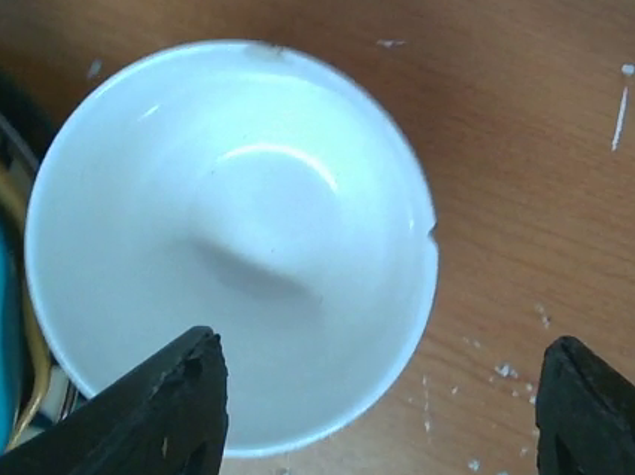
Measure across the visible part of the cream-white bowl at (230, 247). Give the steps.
True size ≈ 11.6 cm
Opposite edges: (43, 160), (427, 323)
Size in pixels = √((427 - 43)² + (323 - 160)²) = 417 px
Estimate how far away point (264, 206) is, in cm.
22.0
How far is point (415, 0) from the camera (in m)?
0.223
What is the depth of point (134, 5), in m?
0.225
